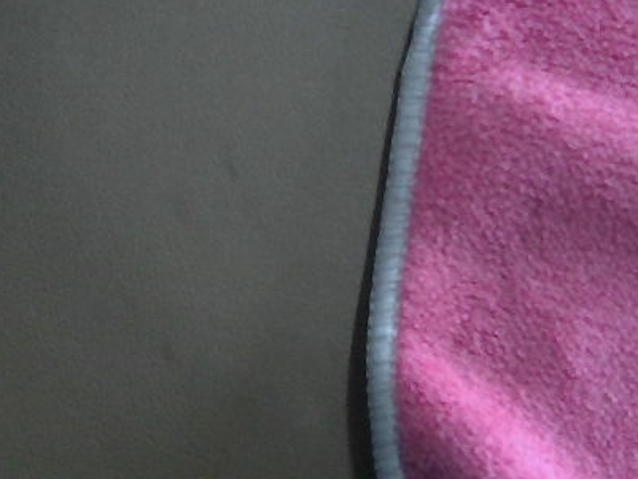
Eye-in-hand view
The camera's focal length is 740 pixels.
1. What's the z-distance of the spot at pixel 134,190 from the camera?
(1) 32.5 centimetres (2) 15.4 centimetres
2
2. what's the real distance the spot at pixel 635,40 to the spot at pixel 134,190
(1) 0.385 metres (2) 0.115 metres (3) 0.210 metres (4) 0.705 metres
2
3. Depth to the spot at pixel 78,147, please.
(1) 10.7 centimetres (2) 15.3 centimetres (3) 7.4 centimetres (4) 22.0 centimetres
2
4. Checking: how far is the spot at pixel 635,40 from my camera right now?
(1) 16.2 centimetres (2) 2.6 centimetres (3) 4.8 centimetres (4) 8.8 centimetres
1
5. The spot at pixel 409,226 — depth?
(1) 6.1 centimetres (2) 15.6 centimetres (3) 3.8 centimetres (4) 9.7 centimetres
2
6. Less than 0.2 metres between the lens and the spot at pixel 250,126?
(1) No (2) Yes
2
